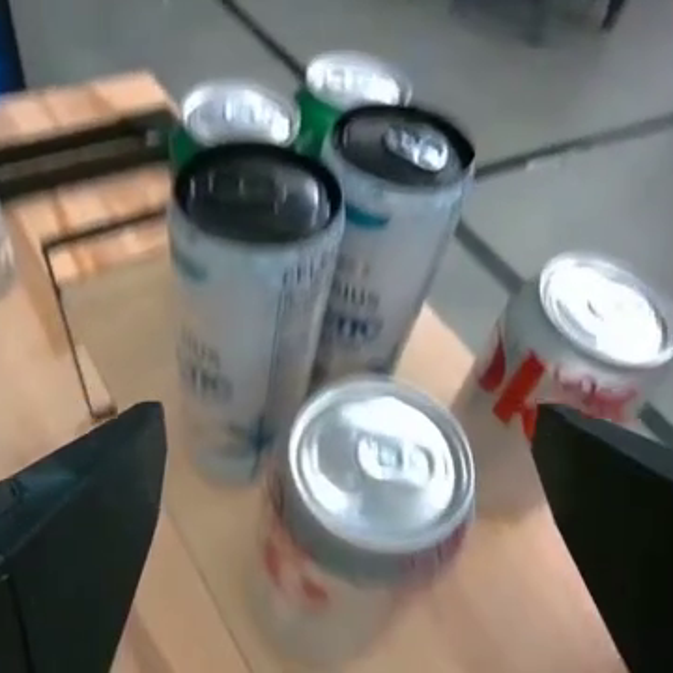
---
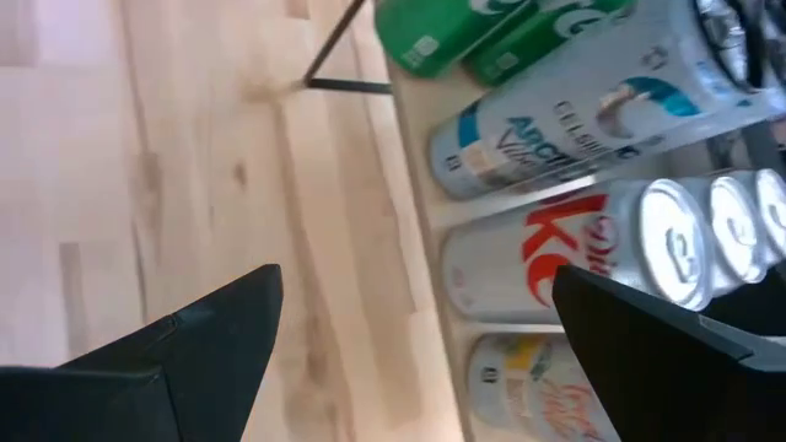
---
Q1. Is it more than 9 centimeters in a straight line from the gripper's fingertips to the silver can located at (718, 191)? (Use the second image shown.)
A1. Yes

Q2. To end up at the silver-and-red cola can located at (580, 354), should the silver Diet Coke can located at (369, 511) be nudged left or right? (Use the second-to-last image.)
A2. Right

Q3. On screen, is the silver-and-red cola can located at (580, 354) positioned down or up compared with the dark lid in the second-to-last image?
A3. Down

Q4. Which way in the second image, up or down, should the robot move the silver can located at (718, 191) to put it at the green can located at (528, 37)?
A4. Up

